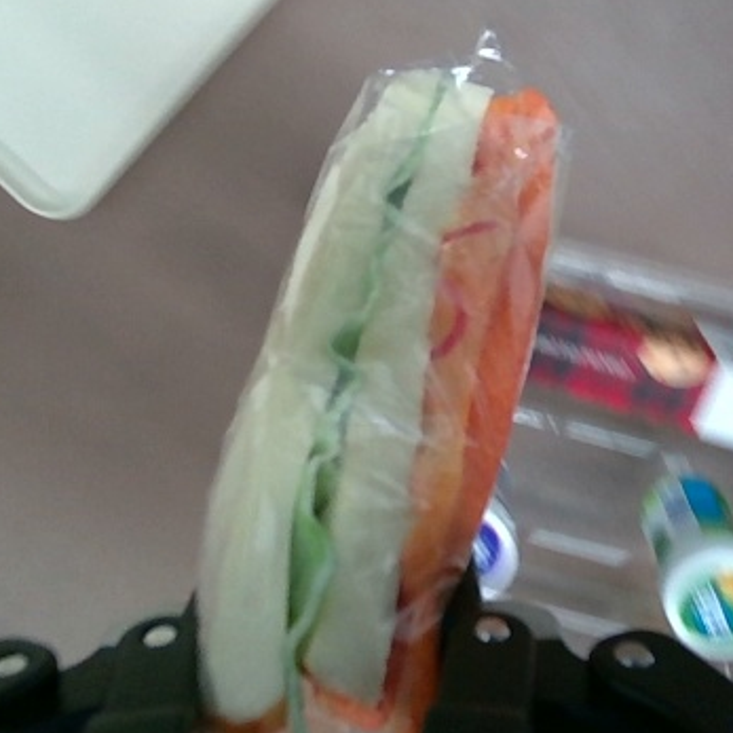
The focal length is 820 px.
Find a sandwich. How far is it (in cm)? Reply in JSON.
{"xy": [377, 406], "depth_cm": 12.6}
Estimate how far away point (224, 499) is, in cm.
12.3
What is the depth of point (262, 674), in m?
0.110
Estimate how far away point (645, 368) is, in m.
0.430
